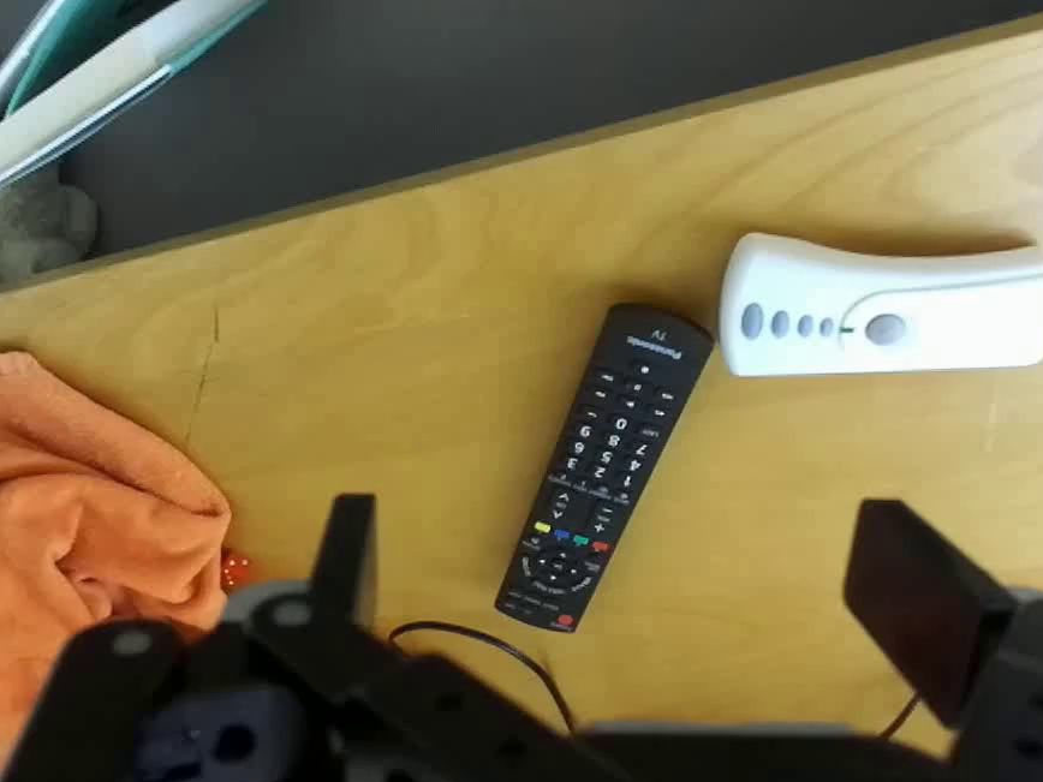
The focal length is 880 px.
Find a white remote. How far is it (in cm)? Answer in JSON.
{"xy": [892, 305], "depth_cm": 35.4}
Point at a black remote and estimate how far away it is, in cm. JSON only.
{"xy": [603, 469], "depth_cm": 43.8}
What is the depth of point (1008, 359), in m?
0.362
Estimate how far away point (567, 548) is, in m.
0.474
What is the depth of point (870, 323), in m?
0.362
